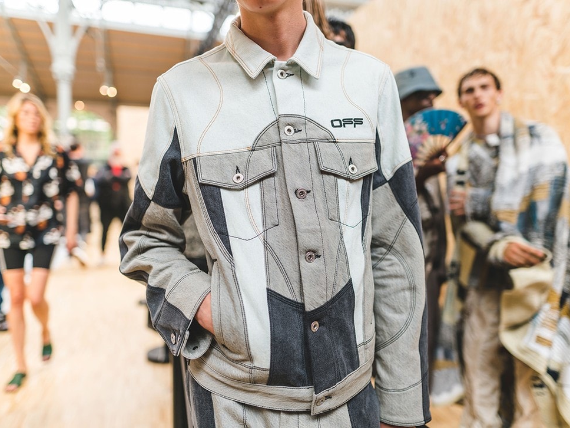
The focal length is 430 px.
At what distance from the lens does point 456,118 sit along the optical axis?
5.92 feet

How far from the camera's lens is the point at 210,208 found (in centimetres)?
82

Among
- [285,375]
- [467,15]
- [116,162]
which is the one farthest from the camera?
[116,162]

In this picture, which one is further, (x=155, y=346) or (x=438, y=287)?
(x=155, y=346)

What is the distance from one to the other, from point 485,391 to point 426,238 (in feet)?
2.77

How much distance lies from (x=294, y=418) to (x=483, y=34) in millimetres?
3377

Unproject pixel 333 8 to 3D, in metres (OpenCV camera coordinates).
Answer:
(1.31, -5.53, 11.48)

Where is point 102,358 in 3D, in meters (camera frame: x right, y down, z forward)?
(-1.45, 1.15, 3.42)

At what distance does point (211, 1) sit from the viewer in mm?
9887

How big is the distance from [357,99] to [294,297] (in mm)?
422

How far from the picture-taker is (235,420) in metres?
0.84

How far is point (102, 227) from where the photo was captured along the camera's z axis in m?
6.59

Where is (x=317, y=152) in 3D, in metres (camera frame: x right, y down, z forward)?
(0.06, -0.12, 0.82)

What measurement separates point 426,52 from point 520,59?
131 cm

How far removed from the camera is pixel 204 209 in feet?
2.71

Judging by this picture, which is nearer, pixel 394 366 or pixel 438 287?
pixel 394 366

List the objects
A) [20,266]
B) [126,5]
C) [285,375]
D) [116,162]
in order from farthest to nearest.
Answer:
[126,5], [116,162], [20,266], [285,375]

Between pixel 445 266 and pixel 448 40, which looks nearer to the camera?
pixel 445 266

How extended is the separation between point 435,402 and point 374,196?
6.16 ft

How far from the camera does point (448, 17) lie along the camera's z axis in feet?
12.1

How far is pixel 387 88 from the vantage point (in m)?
0.92

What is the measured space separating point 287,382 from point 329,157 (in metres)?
0.44

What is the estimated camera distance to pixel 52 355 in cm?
343
